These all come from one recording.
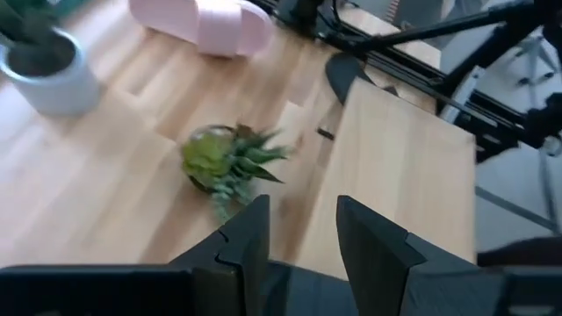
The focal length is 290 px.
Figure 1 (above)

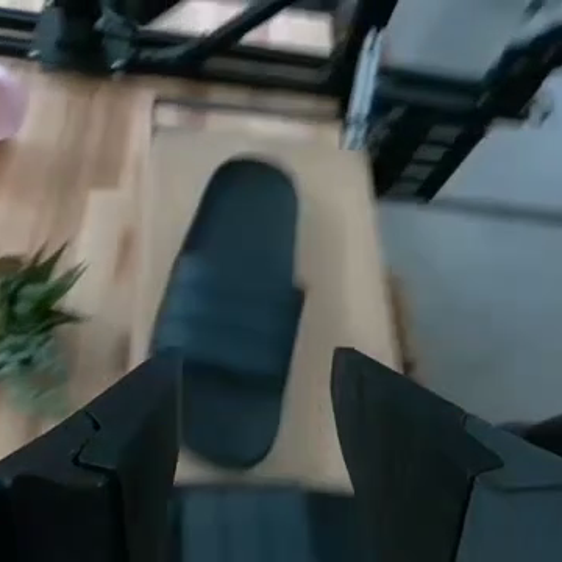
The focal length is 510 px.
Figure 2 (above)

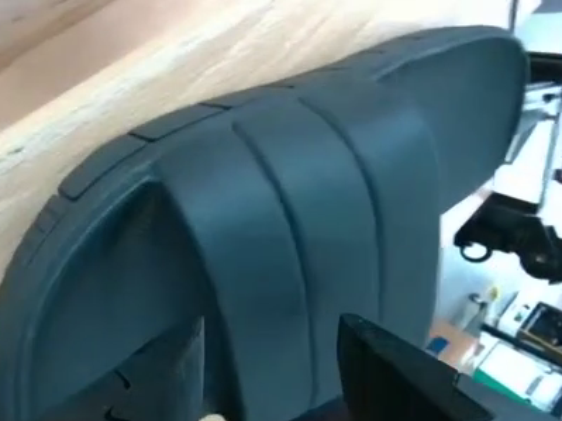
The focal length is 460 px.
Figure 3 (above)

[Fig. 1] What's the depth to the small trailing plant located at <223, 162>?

37.2 centimetres, roughly.

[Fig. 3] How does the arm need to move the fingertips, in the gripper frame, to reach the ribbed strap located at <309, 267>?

Go 1.0 centimetres to the right, 0.7 centimetres up and 2.6 centimetres forward.

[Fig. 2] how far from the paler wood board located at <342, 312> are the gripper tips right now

Looks like 30.5 centimetres.

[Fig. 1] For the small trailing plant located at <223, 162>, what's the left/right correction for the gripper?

Close to 8.9 centimetres to the left.

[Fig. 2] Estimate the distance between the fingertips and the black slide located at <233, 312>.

22.0 centimetres, roughly.

